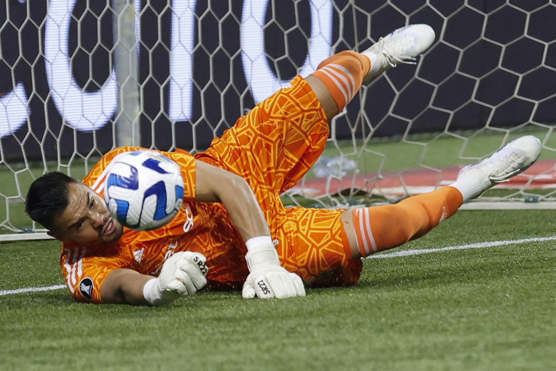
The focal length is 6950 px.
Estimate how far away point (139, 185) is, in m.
19.521
